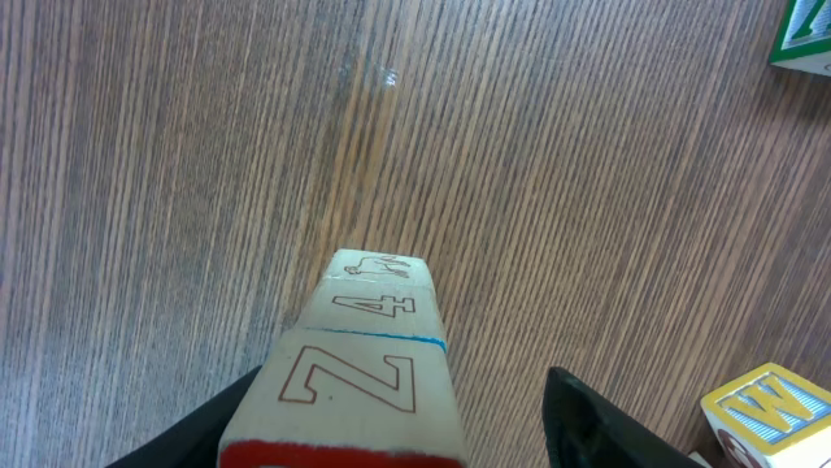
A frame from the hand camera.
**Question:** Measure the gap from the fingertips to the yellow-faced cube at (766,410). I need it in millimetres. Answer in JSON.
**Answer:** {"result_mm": 126}

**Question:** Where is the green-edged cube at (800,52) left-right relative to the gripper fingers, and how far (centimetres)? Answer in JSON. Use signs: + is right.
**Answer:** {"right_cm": 11.2}

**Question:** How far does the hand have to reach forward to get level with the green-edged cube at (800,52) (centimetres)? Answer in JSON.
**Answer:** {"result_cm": 6.0}

